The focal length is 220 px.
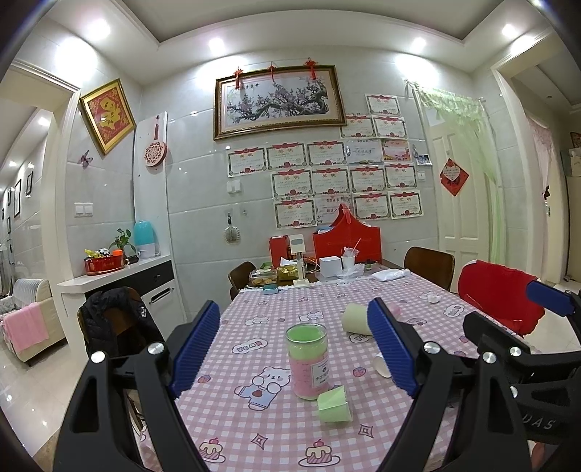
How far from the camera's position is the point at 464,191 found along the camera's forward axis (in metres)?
1.840

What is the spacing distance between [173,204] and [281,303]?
121.9cm

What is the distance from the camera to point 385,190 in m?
1.482

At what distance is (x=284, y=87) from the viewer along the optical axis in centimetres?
140.0

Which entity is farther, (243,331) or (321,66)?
(321,66)

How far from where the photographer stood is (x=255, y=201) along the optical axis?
150.8 cm

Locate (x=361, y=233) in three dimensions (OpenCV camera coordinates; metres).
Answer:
(0.416, -0.056, 1.303)

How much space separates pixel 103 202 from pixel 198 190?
29.23 inches

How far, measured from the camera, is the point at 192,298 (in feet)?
5.188

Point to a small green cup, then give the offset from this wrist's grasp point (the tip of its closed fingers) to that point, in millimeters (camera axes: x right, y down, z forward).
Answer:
[334,405], offset (60, 196, 122)

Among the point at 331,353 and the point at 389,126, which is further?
the point at 389,126

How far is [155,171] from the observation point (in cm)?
146.8

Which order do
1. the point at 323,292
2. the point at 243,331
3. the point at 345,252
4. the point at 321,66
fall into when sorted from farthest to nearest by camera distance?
the point at 321,66 → the point at 345,252 → the point at 323,292 → the point at 243,331

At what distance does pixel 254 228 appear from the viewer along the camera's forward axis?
1527 millimetres

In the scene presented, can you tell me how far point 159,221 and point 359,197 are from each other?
1.500m

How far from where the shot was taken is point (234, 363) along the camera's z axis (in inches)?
18.02

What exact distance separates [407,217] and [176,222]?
1.733 meters

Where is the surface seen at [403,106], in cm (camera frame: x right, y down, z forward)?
(90.0, -110.1, 139.9)
